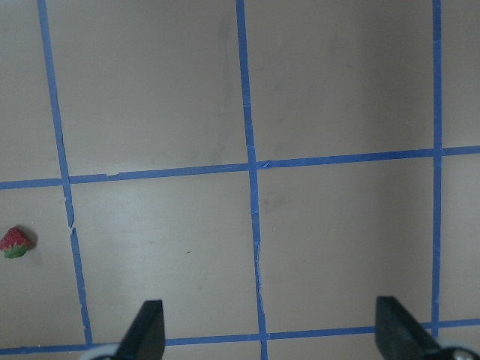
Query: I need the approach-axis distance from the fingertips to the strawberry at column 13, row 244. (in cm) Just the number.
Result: 27.2
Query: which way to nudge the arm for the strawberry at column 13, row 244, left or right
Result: left
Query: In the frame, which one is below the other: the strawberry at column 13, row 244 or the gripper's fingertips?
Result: the gripper's fingertips
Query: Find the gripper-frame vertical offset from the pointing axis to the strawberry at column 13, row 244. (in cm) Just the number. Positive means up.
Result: -5.1
